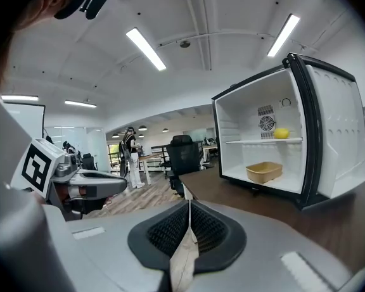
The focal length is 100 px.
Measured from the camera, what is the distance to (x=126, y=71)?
7.659ft

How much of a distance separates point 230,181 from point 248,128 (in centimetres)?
34.7

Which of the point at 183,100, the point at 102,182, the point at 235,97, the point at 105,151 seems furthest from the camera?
the point at 105,151

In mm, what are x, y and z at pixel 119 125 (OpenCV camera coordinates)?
(-2700, -888, 3757)

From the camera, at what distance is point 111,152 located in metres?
4.521

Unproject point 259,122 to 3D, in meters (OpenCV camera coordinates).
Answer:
(0.445, -0.142, 0.454)

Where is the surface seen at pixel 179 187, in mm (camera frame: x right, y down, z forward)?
(-50, 546, 1186)

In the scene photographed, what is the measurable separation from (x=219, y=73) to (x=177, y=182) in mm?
3573

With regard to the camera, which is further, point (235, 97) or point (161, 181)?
point (161, 181)

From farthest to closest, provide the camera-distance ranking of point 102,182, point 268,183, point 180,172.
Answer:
point 180,172 → point 268,183 → point 102,182

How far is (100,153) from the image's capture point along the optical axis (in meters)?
3.920

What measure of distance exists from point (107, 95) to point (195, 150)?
13.961 ft

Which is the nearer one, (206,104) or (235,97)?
(235,97)

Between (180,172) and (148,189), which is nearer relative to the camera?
(180,172)

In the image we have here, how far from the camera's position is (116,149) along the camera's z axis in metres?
4.642

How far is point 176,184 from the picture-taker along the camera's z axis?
1.235m

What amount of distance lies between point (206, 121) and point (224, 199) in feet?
15.009

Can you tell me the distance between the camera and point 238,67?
8.200 feet

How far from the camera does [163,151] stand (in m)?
3.295

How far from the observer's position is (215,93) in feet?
9.345

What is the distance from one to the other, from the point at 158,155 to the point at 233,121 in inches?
106.19

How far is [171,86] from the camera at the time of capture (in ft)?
10.040

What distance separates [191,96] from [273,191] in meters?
3.301
